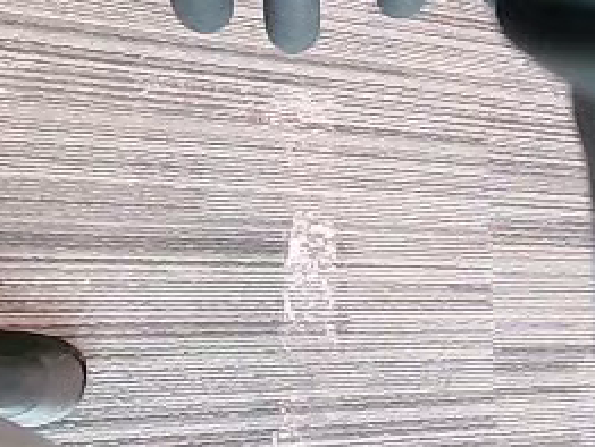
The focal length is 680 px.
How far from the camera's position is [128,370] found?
1.850 ft

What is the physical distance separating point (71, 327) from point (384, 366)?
269 millimetres

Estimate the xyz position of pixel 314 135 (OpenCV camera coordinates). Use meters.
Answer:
(0.016, -0.082, 0.615)

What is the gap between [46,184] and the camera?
54.5 centimetres

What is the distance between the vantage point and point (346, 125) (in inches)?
24.65

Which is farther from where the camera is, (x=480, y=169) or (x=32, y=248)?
(x=480, y=169)

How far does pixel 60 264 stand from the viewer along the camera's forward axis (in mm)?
548

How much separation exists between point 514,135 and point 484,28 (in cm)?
11.6

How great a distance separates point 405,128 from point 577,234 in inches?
8.82

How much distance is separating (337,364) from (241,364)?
0.085 m

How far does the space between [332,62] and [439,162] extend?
0.469 ft

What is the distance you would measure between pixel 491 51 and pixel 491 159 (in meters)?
0.116

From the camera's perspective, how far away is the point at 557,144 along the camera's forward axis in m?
0.707

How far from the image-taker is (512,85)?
0.692 m

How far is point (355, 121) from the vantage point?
63.0 centimetres

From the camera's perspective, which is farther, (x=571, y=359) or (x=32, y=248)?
(x=571, y=359)

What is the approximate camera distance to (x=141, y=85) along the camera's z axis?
22.40 inches

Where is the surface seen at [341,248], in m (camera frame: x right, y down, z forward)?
(0.041, 0.020, 0.622)

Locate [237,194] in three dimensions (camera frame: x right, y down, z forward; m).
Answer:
(-0.051, -0.027, 0.591)

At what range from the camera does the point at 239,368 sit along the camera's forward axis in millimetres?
591
